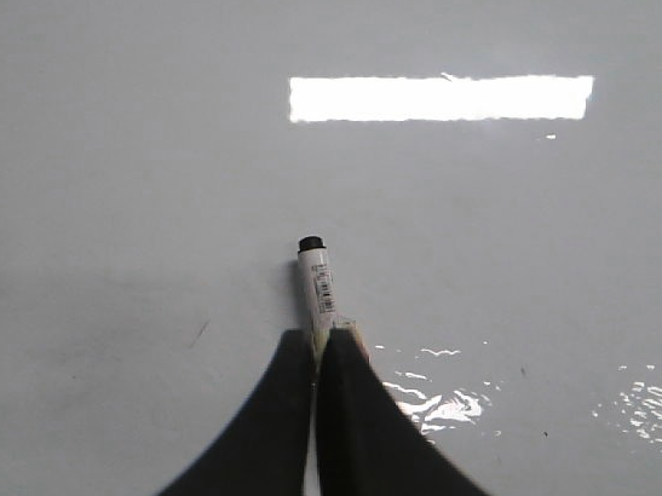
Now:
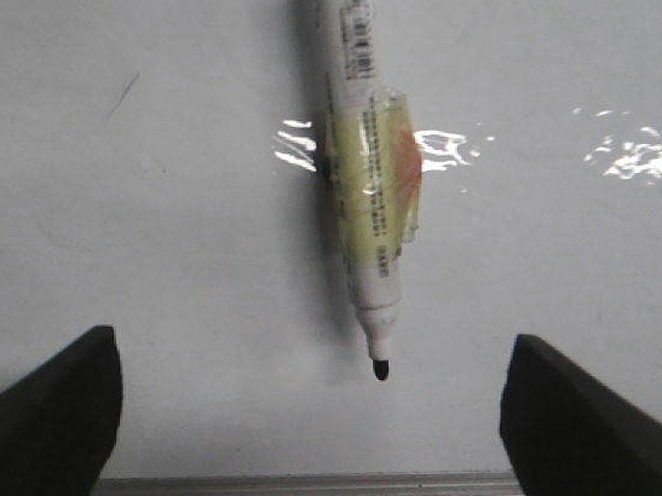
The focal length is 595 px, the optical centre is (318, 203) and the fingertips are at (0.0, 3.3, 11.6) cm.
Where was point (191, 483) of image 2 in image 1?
out of view
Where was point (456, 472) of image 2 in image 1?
out of view
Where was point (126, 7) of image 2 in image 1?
[203, 286]
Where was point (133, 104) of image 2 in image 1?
[205, 338]
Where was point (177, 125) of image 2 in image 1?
[229, 348]
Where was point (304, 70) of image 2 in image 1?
[299, 312]
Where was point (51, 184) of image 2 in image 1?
[157, 389]
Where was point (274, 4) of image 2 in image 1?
[281, 278]
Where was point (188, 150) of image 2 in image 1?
[235, 362]
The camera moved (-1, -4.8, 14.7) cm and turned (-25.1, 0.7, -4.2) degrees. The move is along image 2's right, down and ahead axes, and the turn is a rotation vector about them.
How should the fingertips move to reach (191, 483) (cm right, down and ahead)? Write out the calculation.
Same point in image 1: out of view, so can't triangulate
Estimated depth ≈ 20.0 cm
Right of the camera = (x - centre x) * depth / focal length = (191 - 318) * 20.0 / 595 = -4.3 cm
Down from the camera = (y - centre y) * depth / focal length = (483 - 203) * 20.0 / 595 = 9.4 cm
From the fingertips = (right, down, depth) - fingertips = (-4.3, 9.4, 20.0) - (0.0, 3.3, 11.6) = (-4.3, 6.1, 8.4) cm
Is that point where the fingertips would close? no
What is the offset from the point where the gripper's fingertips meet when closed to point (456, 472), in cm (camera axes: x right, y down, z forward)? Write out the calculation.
Same point in image 1: out of view, so can't triangulate
Estimated depth ≈ 21.6 cm
Right of the camera = (x - centre x) * depth / focal length = (456 - 318) * 21.6 / 595 = 5.0 cm
Down from the camera = (y - centre y) * depth / focal length = (472 - 203) * 21.6 / 595 = 9.8 cm
From the fingertips = (right, down, depth) - fingertips = (5.0, 9.8, 21.6) - (0.0, 3.3, 11.6) = (5.0, 6.5, 10.0) cm
Is that point where the fingertips would close? no
